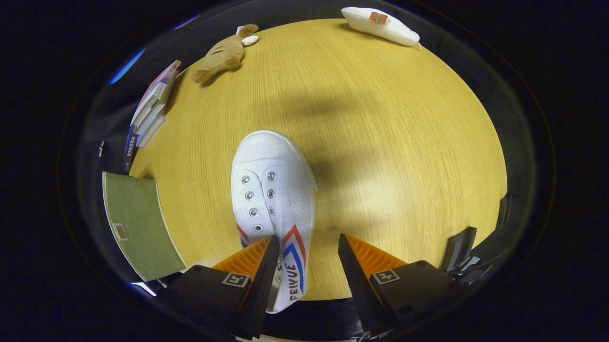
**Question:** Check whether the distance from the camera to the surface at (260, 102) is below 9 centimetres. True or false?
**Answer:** false

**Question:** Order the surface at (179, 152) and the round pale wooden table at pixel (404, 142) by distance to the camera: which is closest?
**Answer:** the round pale wooden table at pixel (404, 142)

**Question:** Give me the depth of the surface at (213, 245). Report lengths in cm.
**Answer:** 21.1 centimetres

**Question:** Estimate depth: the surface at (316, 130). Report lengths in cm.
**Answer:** 18.2 centimetres

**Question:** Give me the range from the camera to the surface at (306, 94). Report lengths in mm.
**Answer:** 189 millimetres

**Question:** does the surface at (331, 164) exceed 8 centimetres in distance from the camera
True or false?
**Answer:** true

